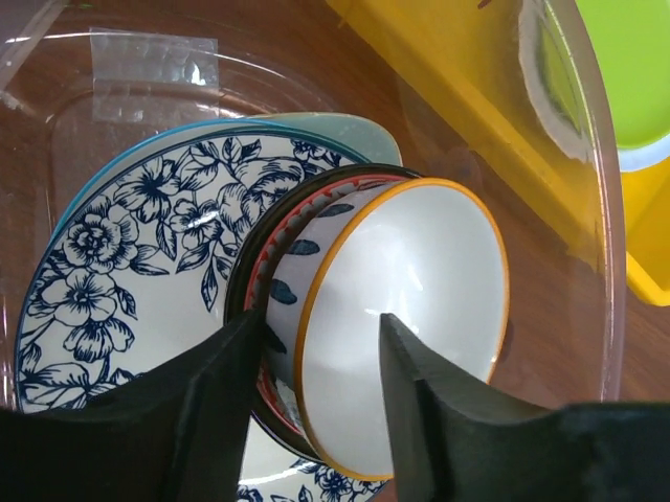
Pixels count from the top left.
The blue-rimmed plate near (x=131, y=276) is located 10.5 centimetres from the end effector's fingertips.
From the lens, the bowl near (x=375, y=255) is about 16.1 centimetres away.
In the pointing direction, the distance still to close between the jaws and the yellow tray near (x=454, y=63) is 13.1 centimetres.
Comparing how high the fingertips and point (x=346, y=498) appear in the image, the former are higher.
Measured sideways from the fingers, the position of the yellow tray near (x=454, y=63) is 6.7 centimetres right.
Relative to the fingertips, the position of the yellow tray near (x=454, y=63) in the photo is higher.
